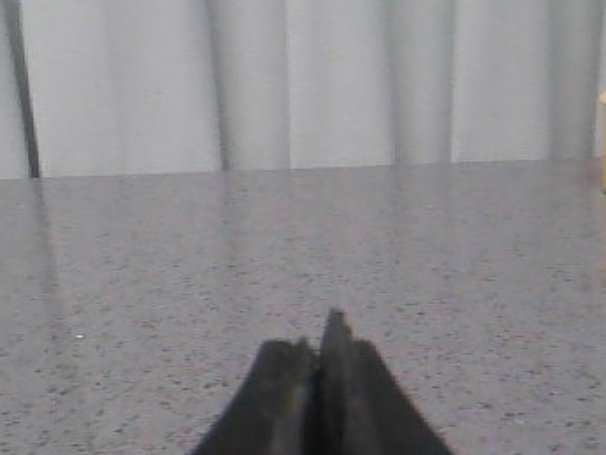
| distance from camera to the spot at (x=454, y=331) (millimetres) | 401 |
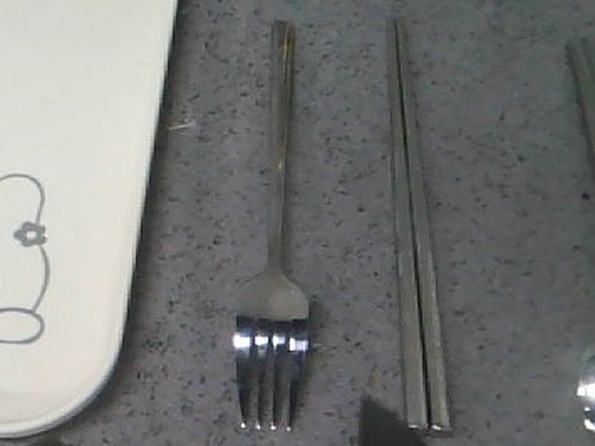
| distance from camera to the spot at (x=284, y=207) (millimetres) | 308 |
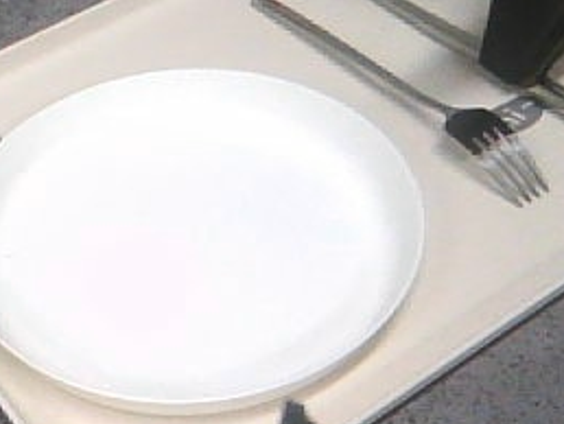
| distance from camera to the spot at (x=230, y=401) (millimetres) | 366 |
